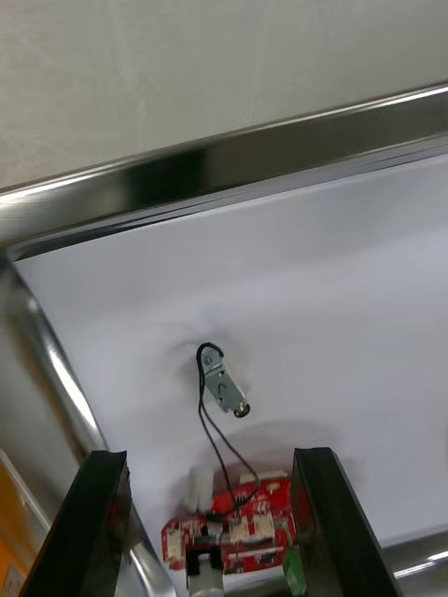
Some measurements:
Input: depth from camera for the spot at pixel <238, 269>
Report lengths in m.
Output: approx. 0.124m
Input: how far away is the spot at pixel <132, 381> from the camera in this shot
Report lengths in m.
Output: approx. 0.136m
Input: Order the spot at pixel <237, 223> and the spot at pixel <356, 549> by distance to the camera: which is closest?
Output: the spot at pixel <356, 549>
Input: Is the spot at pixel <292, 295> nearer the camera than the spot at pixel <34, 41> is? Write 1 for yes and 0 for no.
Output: 0
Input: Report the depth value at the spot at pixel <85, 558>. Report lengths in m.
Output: approx. 0.069m
